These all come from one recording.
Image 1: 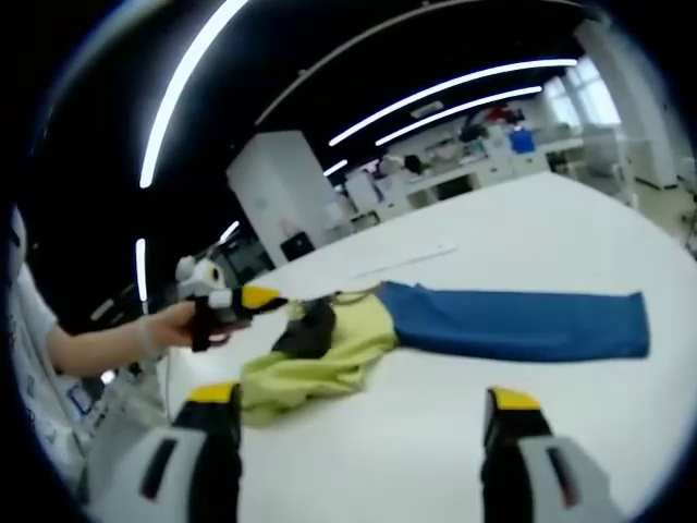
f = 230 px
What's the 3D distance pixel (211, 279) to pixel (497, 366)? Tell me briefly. Somewhere around 396 mm.
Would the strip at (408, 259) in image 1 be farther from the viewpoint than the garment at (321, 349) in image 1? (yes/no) yes
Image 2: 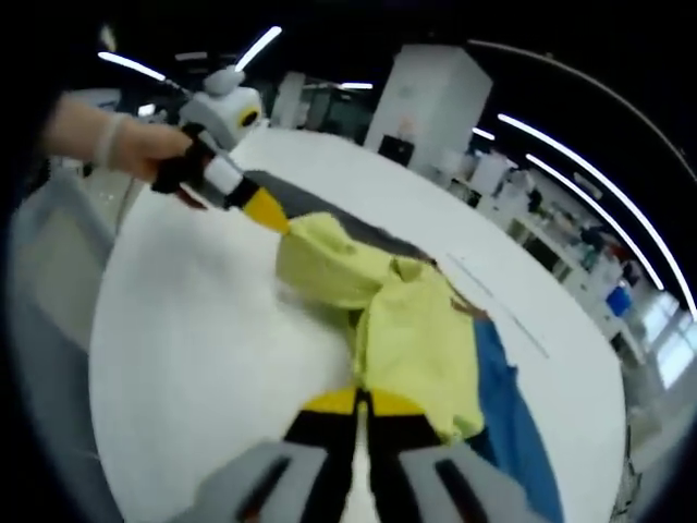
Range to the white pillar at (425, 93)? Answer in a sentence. It's 1980 mm away.
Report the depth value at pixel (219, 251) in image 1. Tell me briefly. About 4939 mm from the camera.
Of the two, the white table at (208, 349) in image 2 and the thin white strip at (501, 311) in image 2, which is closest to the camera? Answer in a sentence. The white table is nearer the lens.
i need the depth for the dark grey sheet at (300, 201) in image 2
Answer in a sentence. It's 413 mm away.
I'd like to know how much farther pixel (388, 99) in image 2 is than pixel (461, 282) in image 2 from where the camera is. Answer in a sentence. It's 2012 mm deeper.
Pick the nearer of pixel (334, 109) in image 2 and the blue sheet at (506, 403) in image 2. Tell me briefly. Looks like the blue sheet at (506, 403) in image 2.
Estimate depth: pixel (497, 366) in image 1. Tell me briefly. Looks like 178 mm.
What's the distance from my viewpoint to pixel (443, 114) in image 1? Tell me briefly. Somewhere near 4750 mm.
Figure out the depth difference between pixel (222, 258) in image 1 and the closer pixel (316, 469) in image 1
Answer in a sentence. That's about 4806 mm.
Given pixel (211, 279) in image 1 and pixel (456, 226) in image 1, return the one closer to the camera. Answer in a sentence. Pixel (211, 279) in image 1 is nearer the lens.
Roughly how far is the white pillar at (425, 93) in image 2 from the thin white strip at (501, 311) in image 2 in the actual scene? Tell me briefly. Around 2881 mm, point to point.
